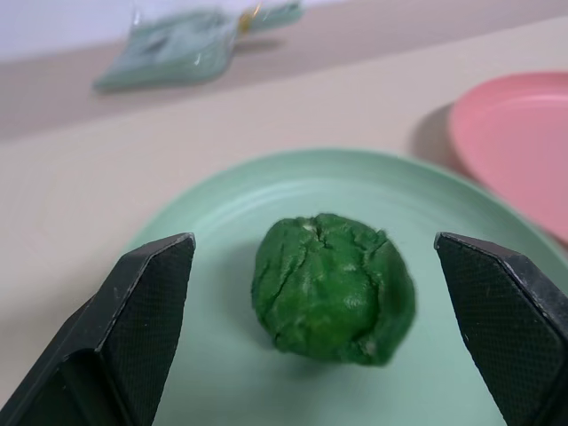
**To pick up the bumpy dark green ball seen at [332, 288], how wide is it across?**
Approx. 5.9 cm.

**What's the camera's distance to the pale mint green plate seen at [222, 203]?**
Approx. 19.4 cm.

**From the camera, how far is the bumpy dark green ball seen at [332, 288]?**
Approx. 11.3 cm.

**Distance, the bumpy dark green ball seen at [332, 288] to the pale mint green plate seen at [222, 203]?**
Approx. 10.0 cm.

